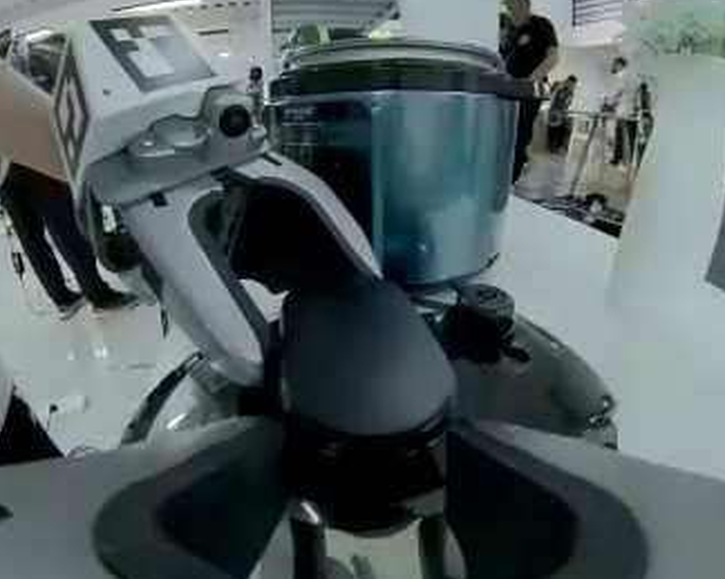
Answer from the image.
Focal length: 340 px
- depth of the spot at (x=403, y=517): 9.8 centimeters
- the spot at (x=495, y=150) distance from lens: 24.7 centimeters
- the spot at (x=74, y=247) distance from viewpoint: 140.5 centimeters
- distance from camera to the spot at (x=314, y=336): 12.7 centimeters
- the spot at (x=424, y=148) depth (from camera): 22.3 centimeters
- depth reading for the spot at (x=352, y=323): 13.4 centimeters
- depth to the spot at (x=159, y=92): 12.4 centimeters
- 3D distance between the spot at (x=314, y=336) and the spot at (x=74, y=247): 193.2 centimeters
